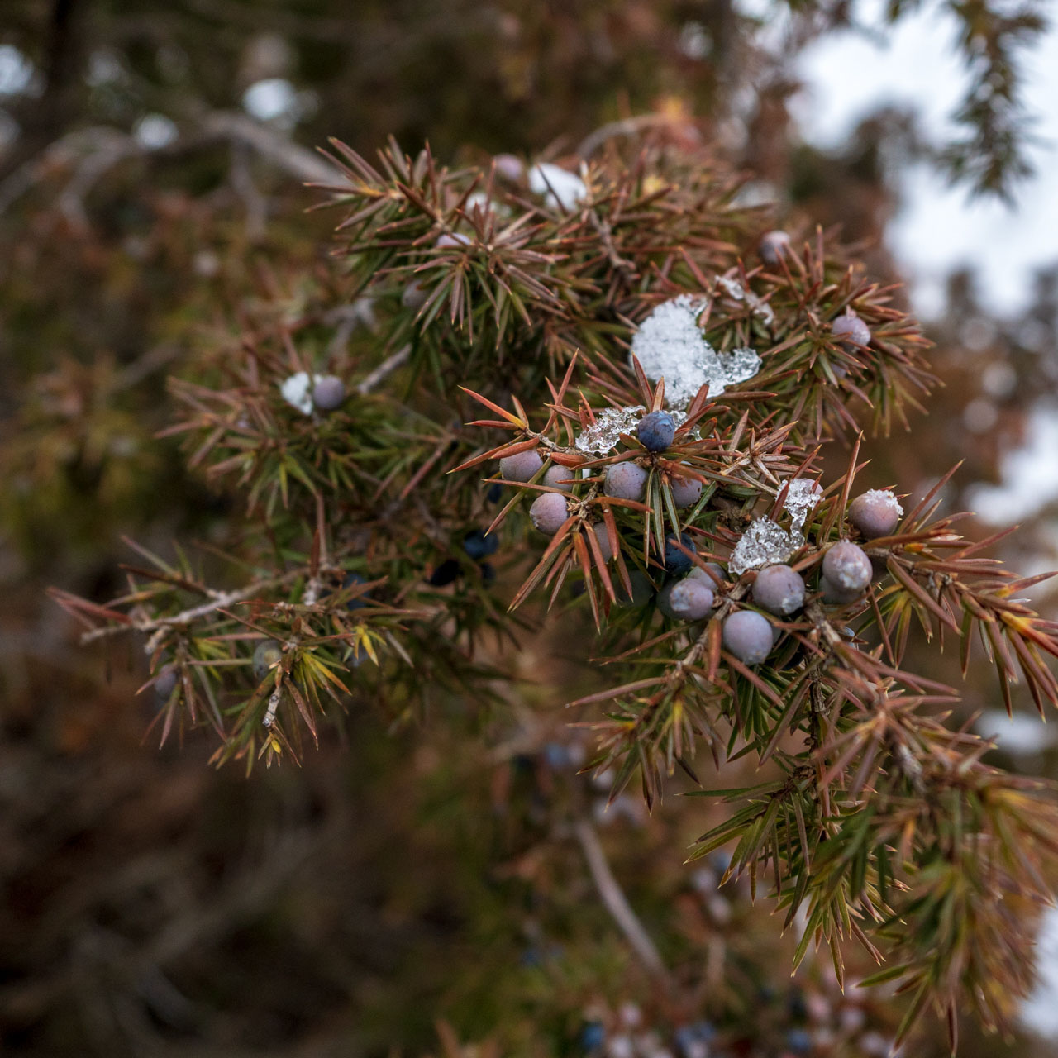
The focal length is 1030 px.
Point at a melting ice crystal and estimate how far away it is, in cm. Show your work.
Location: (688, 352)
Edge pixels: (642, 323), (744, 381)
Size in pixels = sqrt((744 - 642)^2 + (381 - 323)^2) = 117 px
True size ≈ 1.8 cm
Depth = focal length * true size / size in pixels = 1030 * 1.8 / 117 = 15.8 cm
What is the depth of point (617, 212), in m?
0.174
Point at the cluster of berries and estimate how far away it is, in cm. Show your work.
Location: (709, 578)
Edge pixels: (502, 473), (861, 597)
Size in pixels = sqrt((861 - 502)^2 + (597 - 473)^2) = 380 px
True size ≈ 4.9 cm
Depth = focal length * true size / size in pixels = 1030 * 4.9 / 380 = 13.3 cm
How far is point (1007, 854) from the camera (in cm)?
11.7
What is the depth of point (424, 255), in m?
0.164
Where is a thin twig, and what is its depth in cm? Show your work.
Location: (191, 612)
Edge pixels: (83, 643), (302, 575)
Size in pixels = sqrt((302 - 83)^2 + (643 - 575)^2) = 229 px
True size ≈ 3.6 cm
Depth = focal length * true size / size in pixels = 1030 * 3.6 / 229 = 16.2 cm
